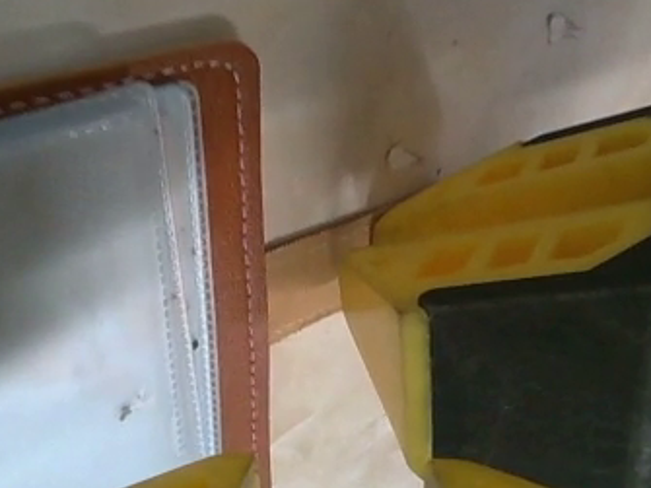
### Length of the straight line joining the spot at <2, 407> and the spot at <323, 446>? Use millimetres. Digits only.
92

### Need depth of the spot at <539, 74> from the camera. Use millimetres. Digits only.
174

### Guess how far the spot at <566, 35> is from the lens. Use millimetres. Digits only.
174

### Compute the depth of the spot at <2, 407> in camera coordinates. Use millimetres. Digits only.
105

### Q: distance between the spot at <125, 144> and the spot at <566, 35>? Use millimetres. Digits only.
115

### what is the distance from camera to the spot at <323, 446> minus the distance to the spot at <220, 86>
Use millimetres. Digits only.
69

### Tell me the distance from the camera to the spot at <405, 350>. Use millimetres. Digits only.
116

